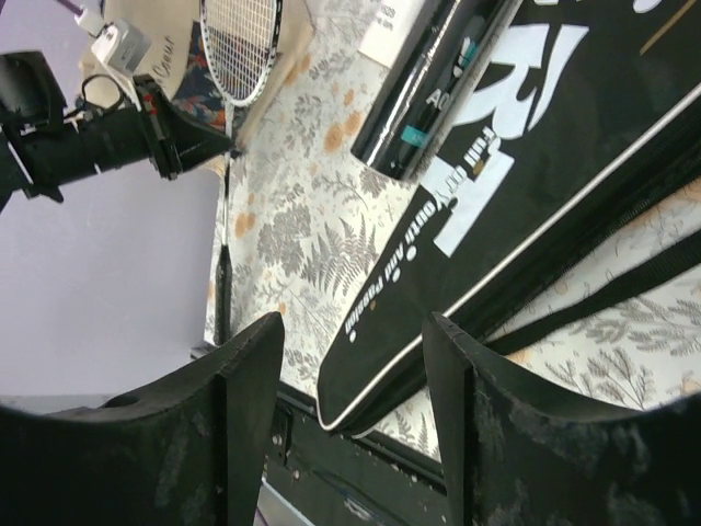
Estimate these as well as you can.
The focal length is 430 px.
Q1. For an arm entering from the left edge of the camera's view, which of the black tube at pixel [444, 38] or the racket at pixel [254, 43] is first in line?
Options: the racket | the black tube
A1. the racket

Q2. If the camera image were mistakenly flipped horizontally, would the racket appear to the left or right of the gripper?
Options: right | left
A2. right

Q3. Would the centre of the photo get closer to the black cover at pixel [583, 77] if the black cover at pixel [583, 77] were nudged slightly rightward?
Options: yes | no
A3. no

